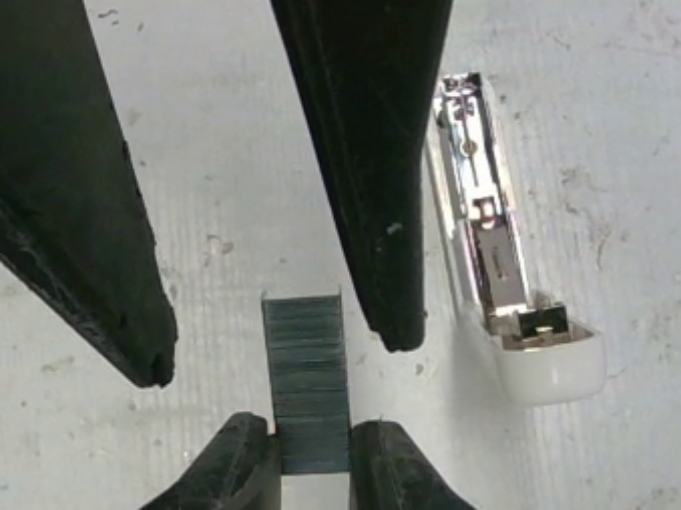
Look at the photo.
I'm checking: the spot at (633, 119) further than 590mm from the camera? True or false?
False.
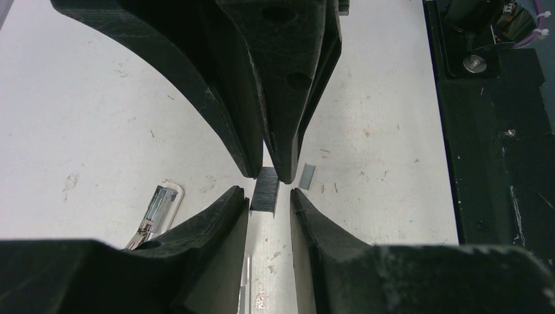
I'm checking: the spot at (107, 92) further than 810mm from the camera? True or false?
False.
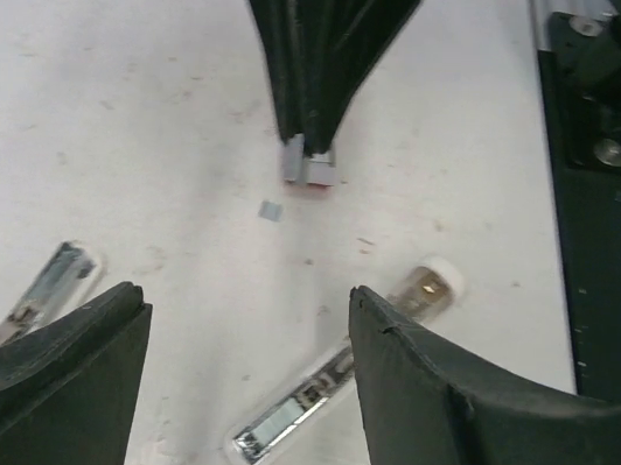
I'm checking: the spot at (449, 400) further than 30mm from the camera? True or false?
True.
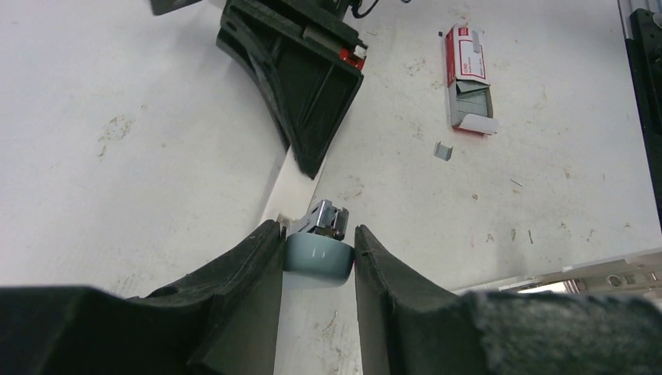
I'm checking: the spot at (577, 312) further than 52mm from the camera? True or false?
False.
